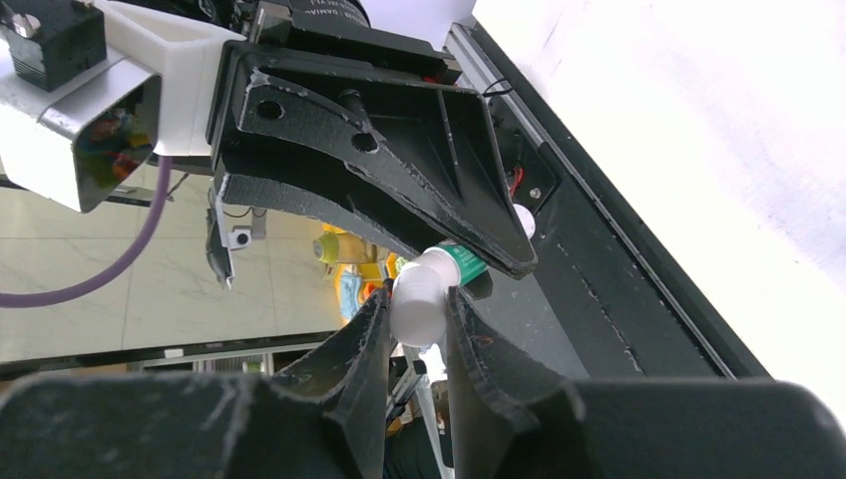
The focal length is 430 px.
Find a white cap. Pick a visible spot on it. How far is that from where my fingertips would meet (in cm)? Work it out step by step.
Where the fingertips would meet: at (420, 294), depth ≈ 14.9 cm
White cap: at (418, 299), depth ≈ 13.9 cm
Forward = object depth - fingertip depth = 13.9 - 14.9 = -1.0 cm
Right of the fingertips ≈ 0.0 cm
Down from the fingertips ≈ 0.0 cm
Total distance = sqrt(forward^2 + right^2 + down^2) = sqrt((-1.0)^2 + 0.0^2 + 0.0^2) = 1.0 cm
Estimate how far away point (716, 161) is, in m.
0.362
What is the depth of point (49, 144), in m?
0.118
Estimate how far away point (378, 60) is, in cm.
17.2
